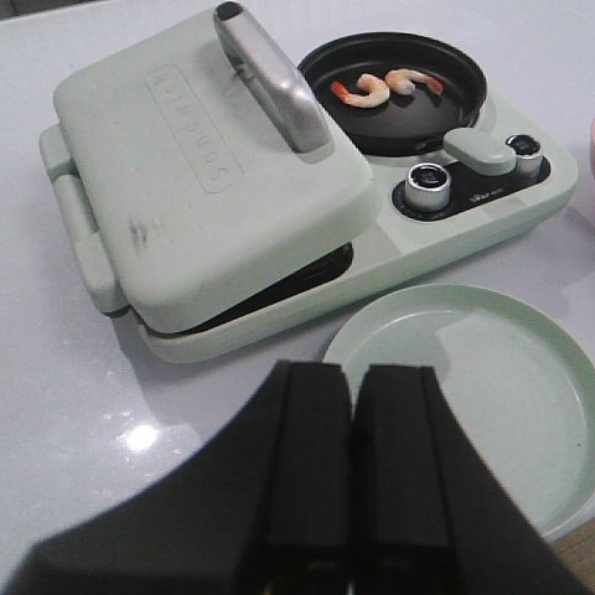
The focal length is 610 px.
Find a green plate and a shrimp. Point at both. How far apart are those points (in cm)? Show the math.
Green plate: at (522, 387), depth ≈ 40.7 cm
Shrimp: at (401, 79), depth ≈ 54.5 cm
Offset in the image plane ≈ 25.8 cm
Depth offset = 54.5 - 40.7 = 13.8 cm
Distance = √(offset in the image plane² + depth offset²) = √(25.8² + 13.8²) = 29.3 cm
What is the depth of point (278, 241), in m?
0.35
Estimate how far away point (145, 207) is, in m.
0.38
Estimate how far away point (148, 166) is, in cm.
39.7
